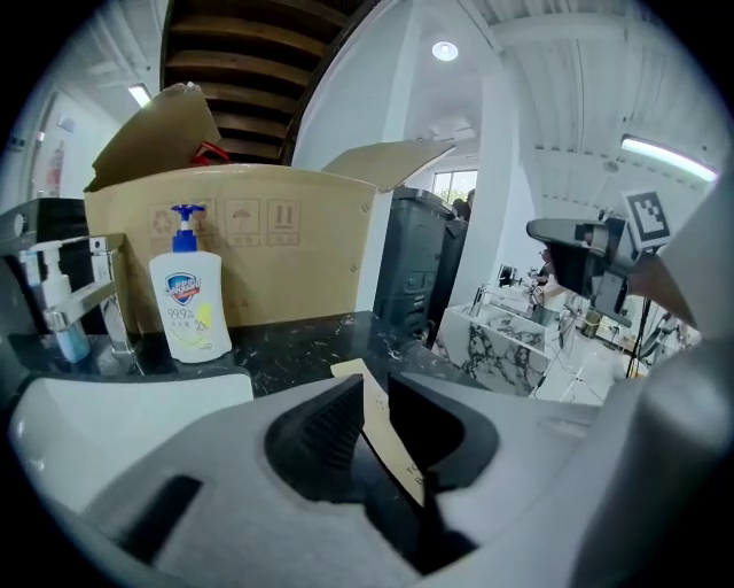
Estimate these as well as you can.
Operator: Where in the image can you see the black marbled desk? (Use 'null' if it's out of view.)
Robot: [287, 343]
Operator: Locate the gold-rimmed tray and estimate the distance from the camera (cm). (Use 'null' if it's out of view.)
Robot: null
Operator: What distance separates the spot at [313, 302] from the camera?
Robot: About 33.8 centimetres from the camera.
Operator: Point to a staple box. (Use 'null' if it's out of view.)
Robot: null
